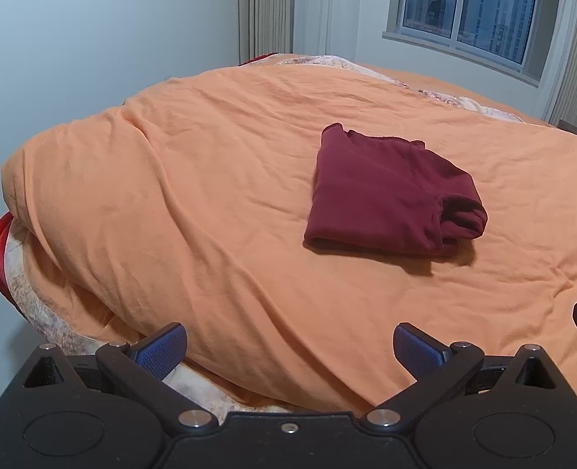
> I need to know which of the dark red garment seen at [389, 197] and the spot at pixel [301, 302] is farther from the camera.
In this photo, of the dark red garment seen at [389, 197] and the spot at pixel [301, 302], the more distant one is the dark red garment seen at [389, 197].
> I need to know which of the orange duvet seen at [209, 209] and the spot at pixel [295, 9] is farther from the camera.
In this photo, of the orange duvet seen at [209, 209] and the spot at pixel [295, 9], the more distant one is the spot at pixel [295, 9].
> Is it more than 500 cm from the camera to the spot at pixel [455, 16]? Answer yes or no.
No
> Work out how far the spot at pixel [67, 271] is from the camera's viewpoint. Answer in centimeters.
The distance from the camera to the spot at pixel [67, 271] is 42.9 cm.
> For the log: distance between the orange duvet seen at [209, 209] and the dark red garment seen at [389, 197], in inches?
In the real scene, the orange duvet seen at [209, 209] and the dark red garment seen at [389, 197] are separated by 9.9 in, point to point.
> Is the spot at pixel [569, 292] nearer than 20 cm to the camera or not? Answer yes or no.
No
